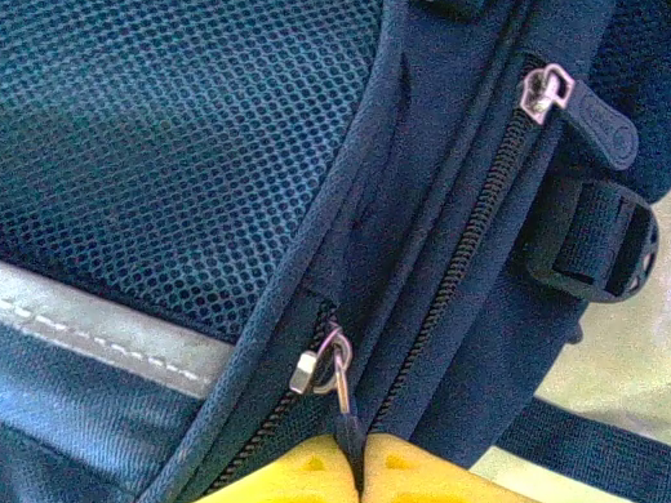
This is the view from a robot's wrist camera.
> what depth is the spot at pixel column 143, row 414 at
8.8 centimetres
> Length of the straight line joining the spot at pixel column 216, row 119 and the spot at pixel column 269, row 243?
2.6 centimetres
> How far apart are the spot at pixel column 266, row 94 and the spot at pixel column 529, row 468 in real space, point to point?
17.3 centimetres
